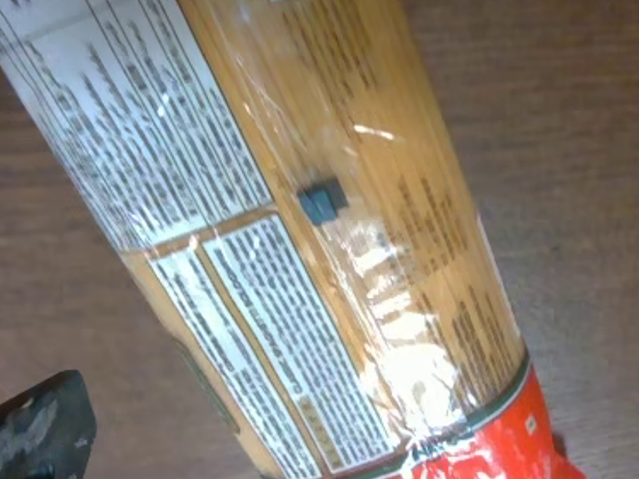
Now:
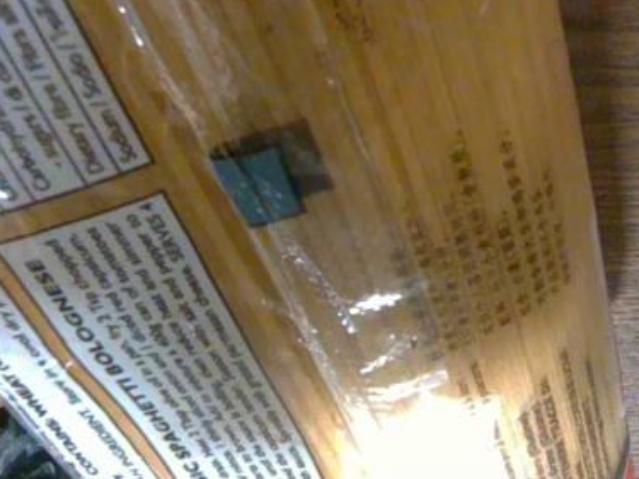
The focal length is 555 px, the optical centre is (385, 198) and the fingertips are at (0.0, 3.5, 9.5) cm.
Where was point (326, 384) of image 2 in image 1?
[351, 305]
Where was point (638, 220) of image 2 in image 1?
[517, 222]
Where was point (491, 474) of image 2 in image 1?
[441, 359]
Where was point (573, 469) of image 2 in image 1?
[488, 359]
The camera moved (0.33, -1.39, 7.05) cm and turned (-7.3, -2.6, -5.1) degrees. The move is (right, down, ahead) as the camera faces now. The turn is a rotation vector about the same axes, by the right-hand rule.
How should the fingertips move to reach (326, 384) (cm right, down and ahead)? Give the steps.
In image 1: (351, 305)
Lens distortion: small
Without the rotation = (351, 305) rotated by (7.3, 2.6, 5.1) degrees = (370, 231)
Disparity in y = 231 - 384 = -153 px
Pixels from centre = 231 - 198 = 33 px
Depth = (focal length * move down - pixels from centre * move ahead) / disparity = (555 * (-1.39) - 33 * 7.05) / (-153) = (-771.45 - 232.65) / (-153) = -1004.1 / (-153) = 6.6 cm
Right of the camera = (x - centre x) * depth / focal length = (326 - 385) * 6.6 / 555 = -0.7 cm
Down from the camera = (y - centre y) * depth / focal length = (384 - 198) * 6.6 / 555 = 2.2 cm
From the fingertips = (right, down, depth) - fingertips = (-0.7, 2.2, 6.6) - (0.0, 3.5, 9.5) = (-0.7, -1.3, -2.9) cm
Between the fingers? no
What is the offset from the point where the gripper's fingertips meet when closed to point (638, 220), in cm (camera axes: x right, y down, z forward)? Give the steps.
In image 1: (517, 222)
Lens distortion: small
Without the rotation = (517, 222) rotated by (7.3, 2.6, 5.1) degrees = (545, 164)
Disparity in x = 545 - 638 = -93 px
Pixels from centre = 545 - 385 = 160 px
Depth = (focal length * move right - pixels from centre * move ahead) / disparity = (555 * 0.33 - 160 * 7.05) / (-93) = (183.15 - 1128) / (-93) = -944.85 / (-93) = 10.2 cm
Right of the camera = (x - centre x) * depth / focal length = (638 - 385) * 10.2 / 555 = 4.6 cm
Down from the camera = (y - centre y) * depth / focal length = (220 - 198) * 10.2 / 555 = 0.4 cm
From the fingertips = (right, down, depth) - fingertips = (4.6, 0.4, 10.2) - (0.0, 3.5, 9.5) = (4.6, -3.1, 0.7) cm
Between the fingers? no
